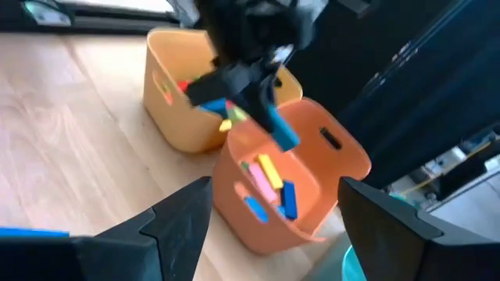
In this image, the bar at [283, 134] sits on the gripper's right.
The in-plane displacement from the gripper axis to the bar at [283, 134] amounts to 0.027 m right and 0.047 m down.
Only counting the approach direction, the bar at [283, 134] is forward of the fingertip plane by 0.199 m.
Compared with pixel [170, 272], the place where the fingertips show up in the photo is higher.
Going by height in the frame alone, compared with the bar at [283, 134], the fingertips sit lower.
